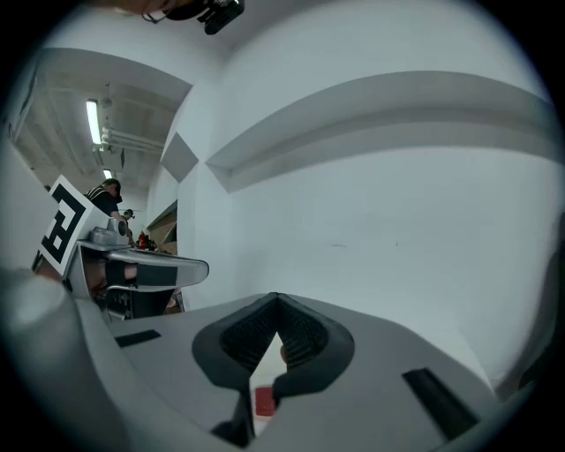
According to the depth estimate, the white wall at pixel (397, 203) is 12.2 in from the camera.
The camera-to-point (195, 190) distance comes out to 24.0 in.
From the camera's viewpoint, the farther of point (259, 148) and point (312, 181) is point (259, 148).
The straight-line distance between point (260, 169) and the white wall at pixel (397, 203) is 22.3 in.
